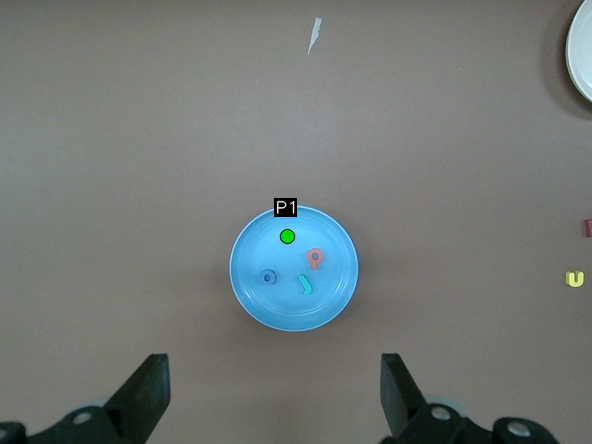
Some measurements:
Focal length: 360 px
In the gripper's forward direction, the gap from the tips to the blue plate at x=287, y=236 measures 40.3 centimetres.
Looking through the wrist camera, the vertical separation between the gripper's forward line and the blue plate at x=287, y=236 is 1.1 centimetres up.
